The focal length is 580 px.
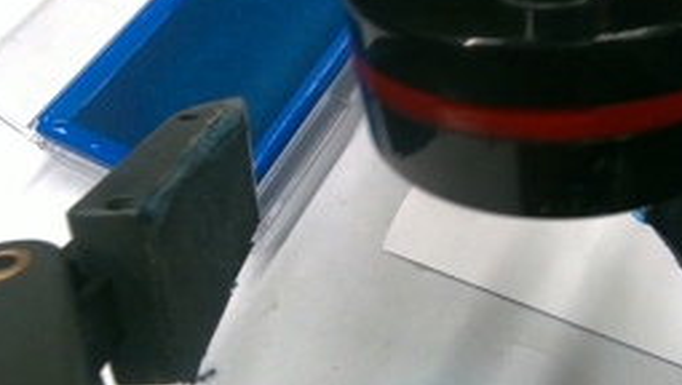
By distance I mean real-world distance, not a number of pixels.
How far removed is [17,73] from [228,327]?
0.494ft

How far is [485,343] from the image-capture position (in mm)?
138

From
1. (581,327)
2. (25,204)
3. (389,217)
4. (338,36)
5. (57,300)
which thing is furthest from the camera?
(25,204)

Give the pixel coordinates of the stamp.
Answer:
(565, 65)

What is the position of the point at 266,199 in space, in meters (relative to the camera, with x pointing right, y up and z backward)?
(-0.020, -0.002, -0.168)

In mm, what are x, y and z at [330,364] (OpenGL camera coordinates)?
(-2, -43, -147)

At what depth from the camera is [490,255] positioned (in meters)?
0.149

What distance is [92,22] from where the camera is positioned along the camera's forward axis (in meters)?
0.248

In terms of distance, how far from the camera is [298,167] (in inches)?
6.88

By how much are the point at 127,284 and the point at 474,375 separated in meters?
0.088

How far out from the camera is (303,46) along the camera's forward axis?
0.187 m

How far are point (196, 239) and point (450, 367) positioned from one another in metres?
0.077

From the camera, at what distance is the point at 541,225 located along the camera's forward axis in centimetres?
14.8

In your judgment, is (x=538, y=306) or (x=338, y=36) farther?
(x=338, y=36)

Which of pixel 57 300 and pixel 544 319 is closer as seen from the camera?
pixel 57 300

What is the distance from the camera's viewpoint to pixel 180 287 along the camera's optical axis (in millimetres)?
82

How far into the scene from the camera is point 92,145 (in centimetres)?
18.9

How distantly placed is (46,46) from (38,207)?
0.080 meters
